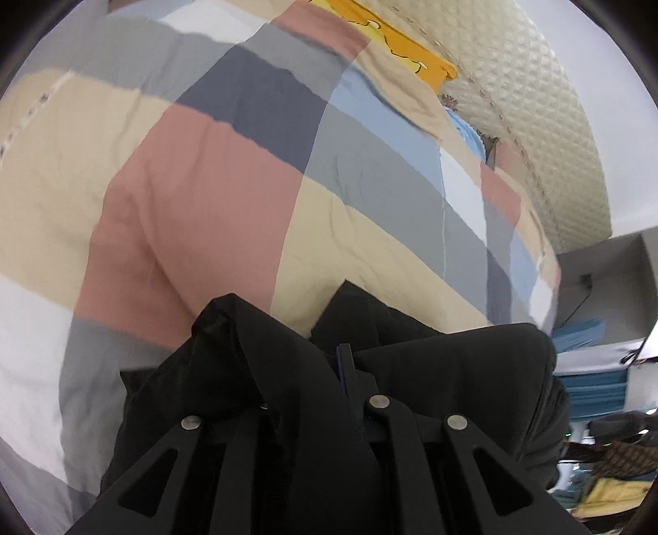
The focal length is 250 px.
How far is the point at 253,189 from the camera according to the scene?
8.64 inches

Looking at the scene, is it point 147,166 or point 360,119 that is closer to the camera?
point 147,166

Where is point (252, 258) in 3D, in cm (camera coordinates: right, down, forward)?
(-6.3, -2.5, 21.1)

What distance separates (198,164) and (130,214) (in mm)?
77

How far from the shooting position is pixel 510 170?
1.935 ft

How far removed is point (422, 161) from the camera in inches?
15.44

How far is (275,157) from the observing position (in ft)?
0.782

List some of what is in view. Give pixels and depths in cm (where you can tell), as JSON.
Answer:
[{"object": "checked quilt", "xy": [205, 185], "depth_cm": 19.3}, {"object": "black garment", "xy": [452, 370]}, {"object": "quilted cream headboard", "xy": [534, 123]}]

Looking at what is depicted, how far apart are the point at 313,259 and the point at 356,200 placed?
101mm

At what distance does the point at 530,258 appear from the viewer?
617 millimetres

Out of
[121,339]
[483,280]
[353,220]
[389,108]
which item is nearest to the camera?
[121,339]

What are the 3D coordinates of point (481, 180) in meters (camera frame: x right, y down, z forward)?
(0.409, -0.281, 0.531)

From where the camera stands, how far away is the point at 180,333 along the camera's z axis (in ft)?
0.555

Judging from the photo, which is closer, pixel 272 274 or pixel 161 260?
pixel 161 260

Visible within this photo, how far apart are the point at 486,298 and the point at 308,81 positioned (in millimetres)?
512

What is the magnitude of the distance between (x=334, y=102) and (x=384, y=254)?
0.244 meters

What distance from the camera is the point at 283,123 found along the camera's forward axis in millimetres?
250

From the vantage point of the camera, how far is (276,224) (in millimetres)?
228
